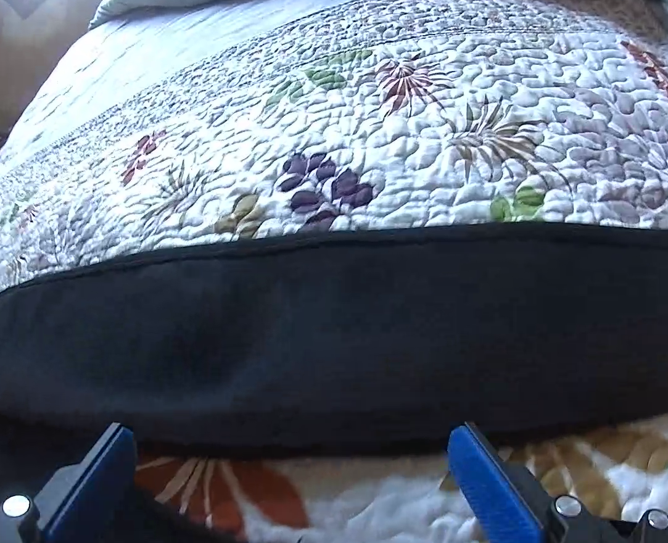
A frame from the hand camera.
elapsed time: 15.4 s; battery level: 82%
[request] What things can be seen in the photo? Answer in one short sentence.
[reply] A floral quilt on a bed, a long black item lying across it, and two blue-padded gripper fingers are in view.
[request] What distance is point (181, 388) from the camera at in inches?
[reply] From the viewpoint of this photo, point (181, 388) is 8.5 in away.
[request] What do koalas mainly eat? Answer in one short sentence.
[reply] Koalas mainly eat eucalyptus leaves.
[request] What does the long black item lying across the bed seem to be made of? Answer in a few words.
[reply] Black fabric
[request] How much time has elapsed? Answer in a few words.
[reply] 15.4 s
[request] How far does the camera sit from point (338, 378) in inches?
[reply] The distance from the camera to point (338, 378) is 7.6 in.
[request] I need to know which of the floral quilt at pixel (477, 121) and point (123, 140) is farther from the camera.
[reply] Checking the floral quilt at pixel (477, 121) against point (123, 140), the farther from the camera turns out to be point (123, 140).
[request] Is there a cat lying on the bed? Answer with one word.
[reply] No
